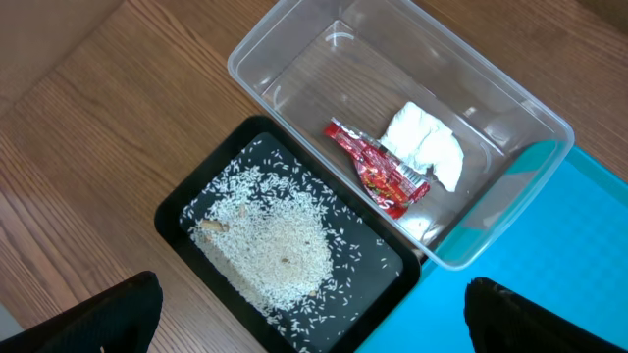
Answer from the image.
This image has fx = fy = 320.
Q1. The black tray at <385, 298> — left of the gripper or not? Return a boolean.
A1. false

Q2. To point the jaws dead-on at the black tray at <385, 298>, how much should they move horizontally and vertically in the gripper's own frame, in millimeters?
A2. 83 right, then 222 down

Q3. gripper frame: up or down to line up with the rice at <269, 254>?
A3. down

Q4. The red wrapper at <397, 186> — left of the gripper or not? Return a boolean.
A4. false

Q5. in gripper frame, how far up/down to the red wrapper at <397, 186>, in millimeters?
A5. 96 down

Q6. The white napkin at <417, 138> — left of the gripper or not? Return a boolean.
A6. false

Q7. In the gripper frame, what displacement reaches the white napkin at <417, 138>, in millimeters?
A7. 119 right, then 50 down, then 283 forward

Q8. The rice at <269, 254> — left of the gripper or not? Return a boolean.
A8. true

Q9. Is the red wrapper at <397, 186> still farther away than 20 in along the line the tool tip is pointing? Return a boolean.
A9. false

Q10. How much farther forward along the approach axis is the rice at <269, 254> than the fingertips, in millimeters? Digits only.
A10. 243

